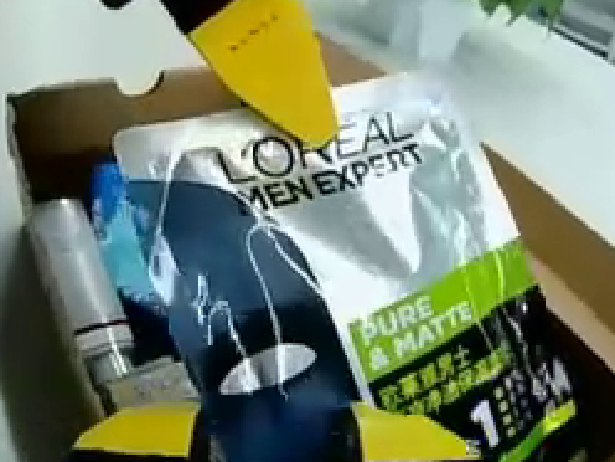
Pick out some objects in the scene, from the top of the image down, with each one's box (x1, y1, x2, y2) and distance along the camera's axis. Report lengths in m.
- blue packet: [89, 161, 174, 365]; 0.279 m
- white cylindrical bottle: [27, 199, 134, 387]; 0.213 m

